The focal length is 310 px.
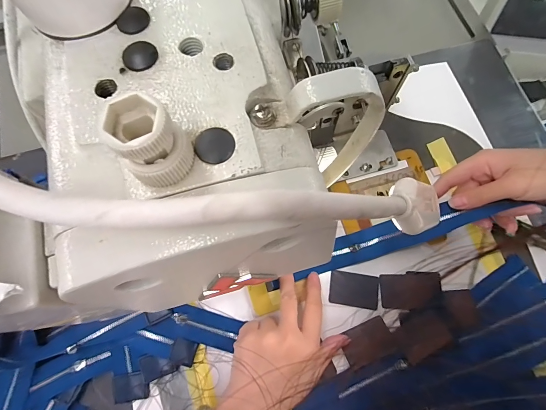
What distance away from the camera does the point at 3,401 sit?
29.6cm

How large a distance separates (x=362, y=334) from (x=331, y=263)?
0.250 ft

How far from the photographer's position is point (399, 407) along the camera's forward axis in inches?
11.72

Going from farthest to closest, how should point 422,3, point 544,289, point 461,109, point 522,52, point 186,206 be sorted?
point 522,52, point 422,3, point 461,109, point 544,289, point 186,206

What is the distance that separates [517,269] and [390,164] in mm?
174

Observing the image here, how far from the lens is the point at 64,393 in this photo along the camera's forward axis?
30.4cm

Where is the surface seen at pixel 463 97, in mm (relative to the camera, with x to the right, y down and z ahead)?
(250, -140, 403)

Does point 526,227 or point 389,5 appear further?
point 389,5

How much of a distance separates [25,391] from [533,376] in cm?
50.2

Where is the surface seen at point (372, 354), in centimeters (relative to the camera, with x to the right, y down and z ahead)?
(9.9, 14.8, 30.6)

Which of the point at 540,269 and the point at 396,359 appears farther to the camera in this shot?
the point at 540,269

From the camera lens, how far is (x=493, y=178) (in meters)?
0.30

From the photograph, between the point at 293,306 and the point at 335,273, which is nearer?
the point at 293,306

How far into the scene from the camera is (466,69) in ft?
1.41

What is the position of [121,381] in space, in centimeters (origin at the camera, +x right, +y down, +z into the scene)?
(-15.3, 17.9, 31.2)

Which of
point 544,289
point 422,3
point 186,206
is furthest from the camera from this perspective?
point 422,3

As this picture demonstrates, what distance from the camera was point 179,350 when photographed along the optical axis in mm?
315

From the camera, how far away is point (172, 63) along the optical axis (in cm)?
10.7

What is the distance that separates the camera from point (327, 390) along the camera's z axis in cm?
30.5

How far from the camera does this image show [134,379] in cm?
31.1

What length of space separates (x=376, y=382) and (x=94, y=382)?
0.28 meters

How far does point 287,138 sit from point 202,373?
0.29 metres

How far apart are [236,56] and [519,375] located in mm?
395
